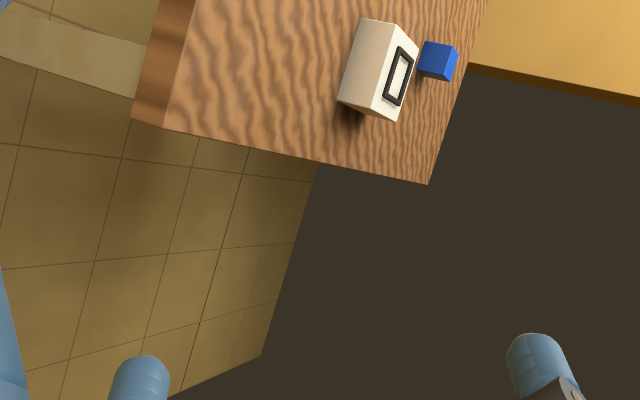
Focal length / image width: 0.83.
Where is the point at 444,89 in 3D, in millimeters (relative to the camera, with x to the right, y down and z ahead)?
(262, -233, 1127)

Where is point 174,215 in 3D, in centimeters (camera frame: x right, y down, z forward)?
(-47.5, 5.1, 174.5)

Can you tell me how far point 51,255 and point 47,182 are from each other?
0.202 metres

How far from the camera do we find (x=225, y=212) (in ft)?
6.545

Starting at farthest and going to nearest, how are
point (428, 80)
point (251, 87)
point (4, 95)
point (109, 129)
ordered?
point (109, 129), point (4, 95), point (428, 80), point (251, 87)

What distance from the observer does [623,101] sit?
4.111 ft

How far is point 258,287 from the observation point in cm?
240.9

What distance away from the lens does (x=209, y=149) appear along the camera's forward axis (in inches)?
70.71

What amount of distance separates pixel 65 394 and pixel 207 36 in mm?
1472

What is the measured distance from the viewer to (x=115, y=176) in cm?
147.5

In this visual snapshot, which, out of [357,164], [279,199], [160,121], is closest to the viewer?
[160,121]

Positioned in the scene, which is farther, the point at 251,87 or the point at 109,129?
the point at 109,129

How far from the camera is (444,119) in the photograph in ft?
3.942

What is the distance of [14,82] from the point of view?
114.7 cm

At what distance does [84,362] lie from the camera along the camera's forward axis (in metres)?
1.597

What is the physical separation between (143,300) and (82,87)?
748 mm

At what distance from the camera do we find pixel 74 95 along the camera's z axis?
4.213 feet

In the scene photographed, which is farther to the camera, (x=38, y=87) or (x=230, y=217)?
(x=230, y=217)

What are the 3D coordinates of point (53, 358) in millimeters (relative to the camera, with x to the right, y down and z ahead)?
(-740, 440, 1486)

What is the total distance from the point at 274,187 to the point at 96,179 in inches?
36.39

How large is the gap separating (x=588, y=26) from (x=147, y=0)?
3.536 feet

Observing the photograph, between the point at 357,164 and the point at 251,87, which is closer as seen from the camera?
the point at 251,87

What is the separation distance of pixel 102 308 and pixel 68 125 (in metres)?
0.585
